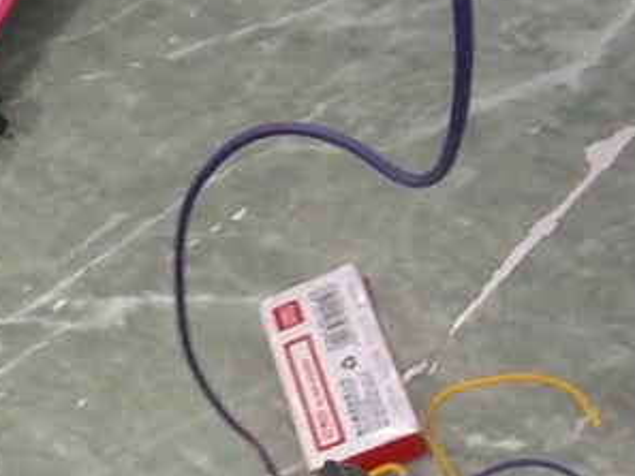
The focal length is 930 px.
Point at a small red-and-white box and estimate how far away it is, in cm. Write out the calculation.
Position in the image: (341, 376)
Opposite edges: (286, 398), (390, 358)
Size in the image = √((390 − 286)² + (398 − 358)²) = 111 px
True size ≈ 3.7 cm
Distance from the camera = focal length × true size / size in the image = 930 × 3.7 / 111 = 31.0 cm
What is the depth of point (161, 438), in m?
0.342
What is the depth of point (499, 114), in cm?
34.7
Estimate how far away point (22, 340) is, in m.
0.388
